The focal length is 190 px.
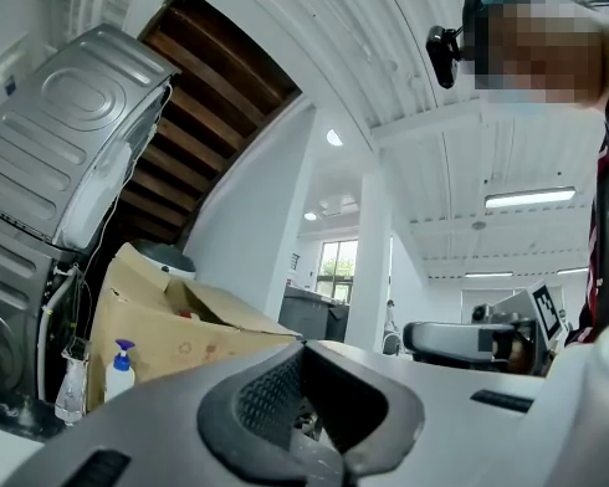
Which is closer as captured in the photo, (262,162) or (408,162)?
(262,162)

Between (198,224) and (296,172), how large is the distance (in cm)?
154.3

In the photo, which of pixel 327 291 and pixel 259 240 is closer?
pixel 259 240

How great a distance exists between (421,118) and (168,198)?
2.48 meters

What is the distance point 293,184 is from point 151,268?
852 mm

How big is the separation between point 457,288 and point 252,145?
642.6 cm

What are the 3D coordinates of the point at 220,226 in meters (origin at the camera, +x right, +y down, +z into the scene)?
(-0.718, -0.149, 1.520)

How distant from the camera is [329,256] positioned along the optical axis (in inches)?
220.40

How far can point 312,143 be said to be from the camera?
1.21 metres

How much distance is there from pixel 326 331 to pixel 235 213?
1.22 meters

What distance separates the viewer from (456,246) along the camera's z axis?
11.109 ft

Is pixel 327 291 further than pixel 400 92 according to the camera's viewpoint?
Yes

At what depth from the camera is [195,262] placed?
1.59 meters

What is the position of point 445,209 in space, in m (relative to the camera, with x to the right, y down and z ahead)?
(2.132, -0.536, 2.466)

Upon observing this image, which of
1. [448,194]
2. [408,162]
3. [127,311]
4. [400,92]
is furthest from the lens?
[448,194]

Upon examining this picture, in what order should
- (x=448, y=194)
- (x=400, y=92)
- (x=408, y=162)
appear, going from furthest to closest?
1. (x=448, y=194)
2. (x=408, y=162)
3. (x=400, y=92)

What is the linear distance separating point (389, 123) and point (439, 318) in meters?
5.71

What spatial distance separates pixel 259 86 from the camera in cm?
120.8

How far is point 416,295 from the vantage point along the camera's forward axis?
5.41 m

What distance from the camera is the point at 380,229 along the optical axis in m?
1.58

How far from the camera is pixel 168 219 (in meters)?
1.76

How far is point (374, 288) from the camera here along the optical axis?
4.595ft

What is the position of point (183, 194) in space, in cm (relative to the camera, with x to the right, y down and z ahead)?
(-124.9, -52.4, 171.0)
